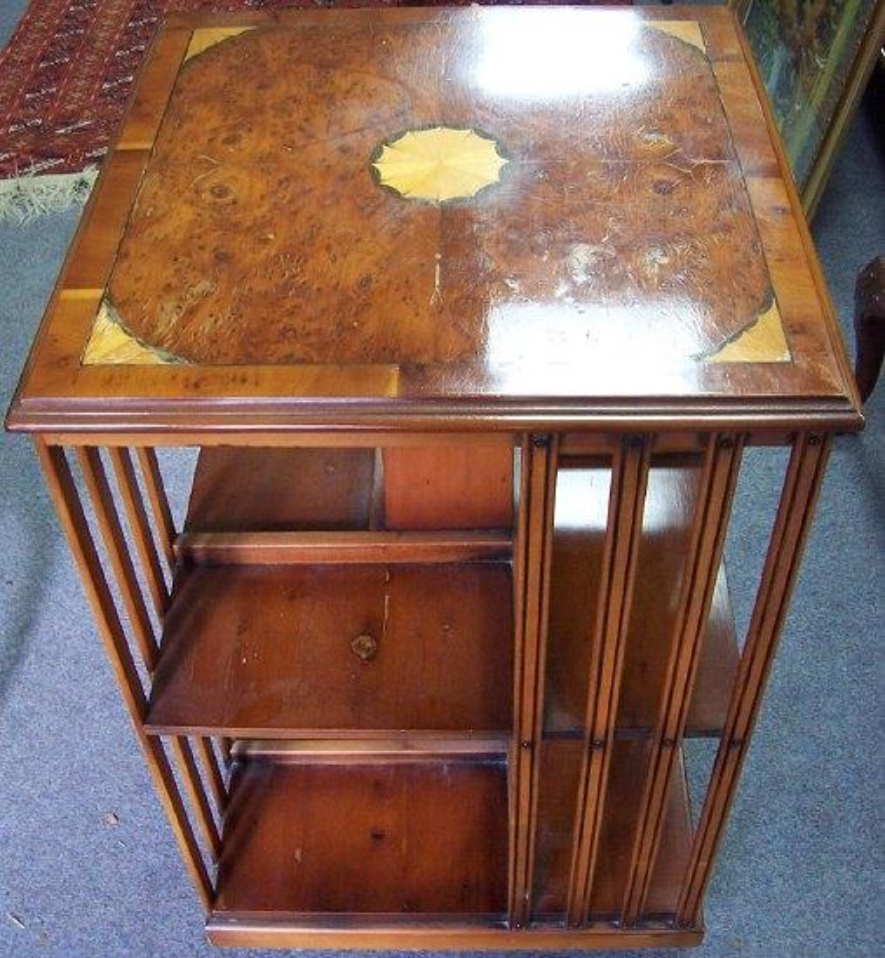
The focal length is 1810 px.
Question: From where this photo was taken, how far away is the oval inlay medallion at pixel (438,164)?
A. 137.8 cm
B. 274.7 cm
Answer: A.

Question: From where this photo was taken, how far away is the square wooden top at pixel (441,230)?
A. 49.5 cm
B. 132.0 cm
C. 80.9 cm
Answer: B.

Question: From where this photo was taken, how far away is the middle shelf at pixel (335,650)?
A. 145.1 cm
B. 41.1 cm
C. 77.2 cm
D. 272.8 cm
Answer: A.

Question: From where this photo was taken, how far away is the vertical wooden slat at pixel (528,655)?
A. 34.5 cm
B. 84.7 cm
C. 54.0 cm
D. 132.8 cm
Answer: D.

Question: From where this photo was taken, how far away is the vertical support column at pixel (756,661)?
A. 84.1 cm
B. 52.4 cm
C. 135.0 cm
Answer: C.

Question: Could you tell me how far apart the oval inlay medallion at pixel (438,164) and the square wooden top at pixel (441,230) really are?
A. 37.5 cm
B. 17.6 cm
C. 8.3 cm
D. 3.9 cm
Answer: C.

